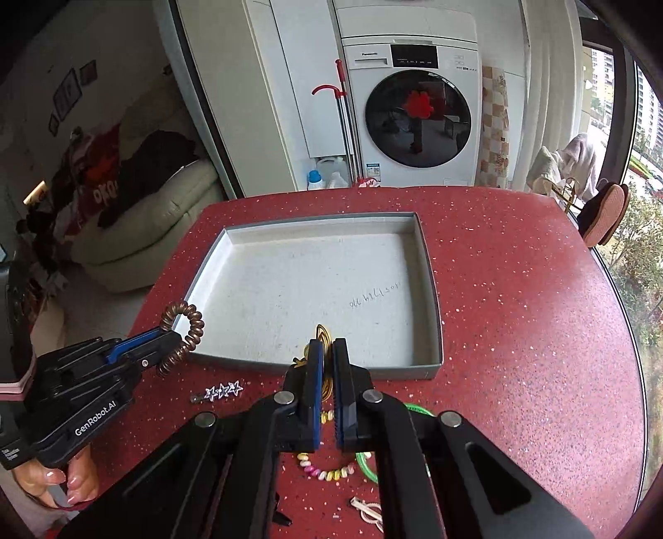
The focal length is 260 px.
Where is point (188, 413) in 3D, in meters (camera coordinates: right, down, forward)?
(-0.152, 0.145, 0.227)

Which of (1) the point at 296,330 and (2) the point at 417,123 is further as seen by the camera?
(2) the point at 417,123

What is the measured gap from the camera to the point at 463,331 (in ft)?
0.769

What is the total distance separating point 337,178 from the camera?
47.72 inches

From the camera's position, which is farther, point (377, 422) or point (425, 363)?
point (425, 363)

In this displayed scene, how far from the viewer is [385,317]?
0.261 m

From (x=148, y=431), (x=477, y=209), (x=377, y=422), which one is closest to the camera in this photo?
(x=377, y=422)

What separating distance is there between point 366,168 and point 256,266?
1.036m

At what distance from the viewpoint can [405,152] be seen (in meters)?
1.063

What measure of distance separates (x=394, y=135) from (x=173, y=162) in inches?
41.64

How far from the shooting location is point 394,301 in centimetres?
27.1

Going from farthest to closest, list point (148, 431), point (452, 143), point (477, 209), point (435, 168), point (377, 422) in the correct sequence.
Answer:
point (435, 168), point (452, 143), point (477, 209), point (148, 431), point (377, 422)

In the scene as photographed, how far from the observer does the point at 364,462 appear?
0.546ft

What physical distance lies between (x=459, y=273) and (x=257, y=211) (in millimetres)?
364

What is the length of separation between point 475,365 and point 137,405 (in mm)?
403

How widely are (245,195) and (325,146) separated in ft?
1.526

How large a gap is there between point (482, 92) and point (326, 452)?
4.527ft

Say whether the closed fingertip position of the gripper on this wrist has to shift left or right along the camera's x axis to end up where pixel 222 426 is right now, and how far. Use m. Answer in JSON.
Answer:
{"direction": "left", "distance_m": 0.030}

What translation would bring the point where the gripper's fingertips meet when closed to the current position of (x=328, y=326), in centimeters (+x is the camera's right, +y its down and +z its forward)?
(0.3, 0.9, 13.8)

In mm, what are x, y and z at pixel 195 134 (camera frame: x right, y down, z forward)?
(-693, -796, 1074)

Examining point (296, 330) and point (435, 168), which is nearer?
point (296, 330)

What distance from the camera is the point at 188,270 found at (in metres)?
0.388

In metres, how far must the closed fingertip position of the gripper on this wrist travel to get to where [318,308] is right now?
0.156

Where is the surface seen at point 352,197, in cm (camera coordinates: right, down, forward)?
(4.9, -14.9, 42.7)

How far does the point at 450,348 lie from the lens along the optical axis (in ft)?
0.743

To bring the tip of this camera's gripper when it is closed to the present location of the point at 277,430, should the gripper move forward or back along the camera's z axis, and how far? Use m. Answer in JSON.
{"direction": "back", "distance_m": 0.070}

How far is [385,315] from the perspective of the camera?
262 mm
